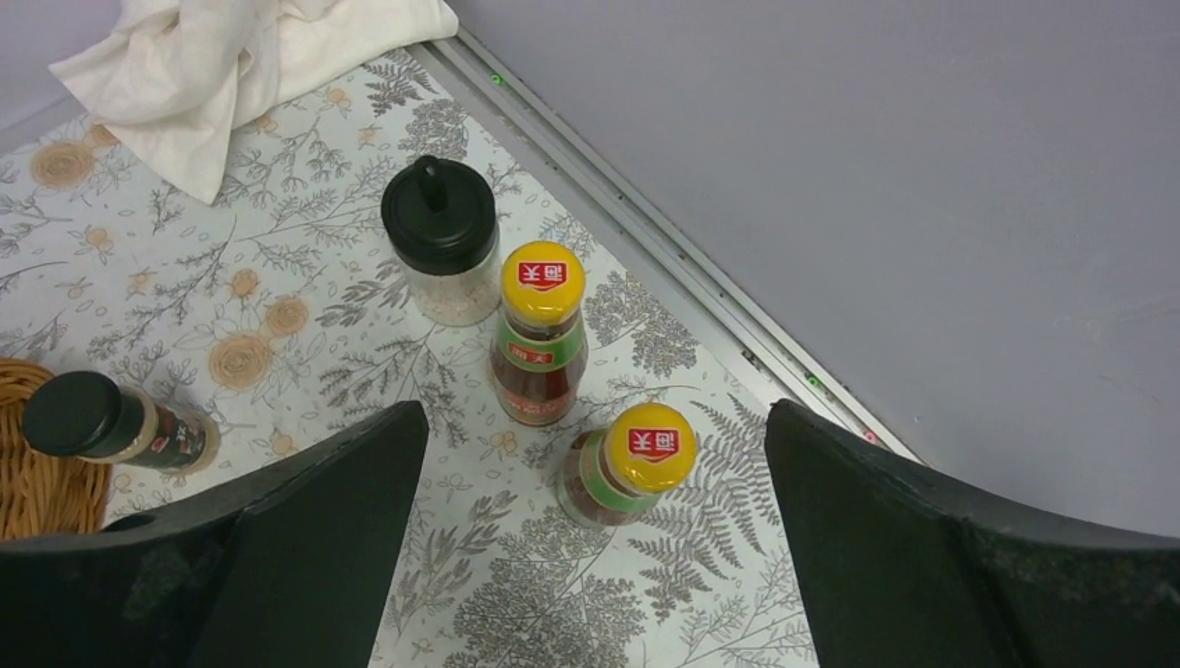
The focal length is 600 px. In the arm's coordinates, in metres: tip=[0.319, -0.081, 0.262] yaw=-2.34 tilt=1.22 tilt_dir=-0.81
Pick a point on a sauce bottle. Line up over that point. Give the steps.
Sauce bottle: at (539, 344)
Spot straight below the gripper: (561, 486)
Error right in the image ≈ -0.013 m
Error up in the image ≈ 0.053 m
Image right, in the arm's axes = (cos(yaw), sin(yaw)) = (cos(-2.34), sin(-2.34)) = (-0.696, -0.718)
Image up, in the arm's axes = (-sin(yaw), cos(yaw)) = (0.718, -0.696)
Move = error right × image right + error up × image up = -0.013 × (-0.696, -0.718) + 0.053 × (0.718, -0.696) = (0.047, -0.028) m
Target = tip + move = (0.319, -0.081) + (0.047, -0.028) = (0.366, -0.109) m
Distance to move = √(0.047² + (-0.028)²) = 0.055 m
Already lined up (within 0.02 m)? 0.055 ≥ 0.02, so no
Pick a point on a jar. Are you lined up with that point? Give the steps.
Jar: at (120, 427)
Spot straight below the gripper: (561, 486)
Error right in the image ≈ -0.213 m
Error up in the image ≈ 0.025 m
Image right, in the arm's axes = (cos(yaw), sin(yaw)) = (cos(-2.34), sin(-2.34)) = (-0.696, -0.718)
Image up, in the arm's axes = (-sin(yaw), cos(yaw)) = (0.718, -0.696)
Move = error right × image right + error up × image up = -0.213 × (-0.696, -0.718) + 0.025 × (0.718, -0.696) = (0.166, 0.136) m
Target = tip + move = (0.319, -0.081) + (0.166, 0.136) = (0.485, 0.055) m
Distance to move = √(0.166² + 0.136²) = 0.215 m
Lined up (within 0.02 m)? 0.215 ≥ 0.02, so no
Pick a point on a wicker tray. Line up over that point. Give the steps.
Wicker tray: at (50, 486)
Spot straight below the gripper: (561, 486)
Error right in the image ≈ -0.264 m
Error up in the image ≈ 0.001 m
Image right, in the arm's axes = (cos(yaw), sin(yaw)) = (cos(-2.34), sin(-2.34)) = (-0.696, -0.718)
Image up, in the arm's axes = (-sin(yaw), cos(yaw)) = (0.718, -0.696)
Move = error right × image right + error up × image up = -0.264 × (-0.696, -0.718) + 0.001 × (0.718, -0.696) = (0.184, 0.189) m
Target = tip + move = (0.319, -0.081) + (0.184, 0.189) = (0.503, 0.108) m
Distance to move = √(0.184² + 0.189²) = 0.264 m
Already lined up (within 0.02 m)? 0.264 ≥ 0.02, so no
